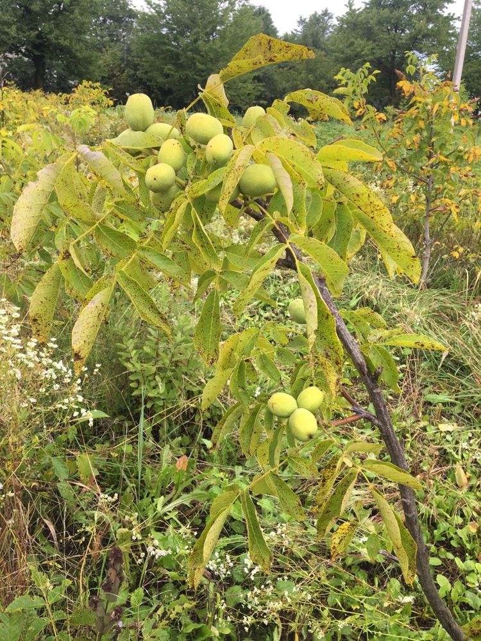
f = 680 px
Find the real distance, not the image one, between the green leaflet located at (326,337) and the cluster of green walnuts located at (179,146).

About 12.9 inches

Estimate the actual length of the leaf with brown spots located at (376,222).

About 7.9 inches

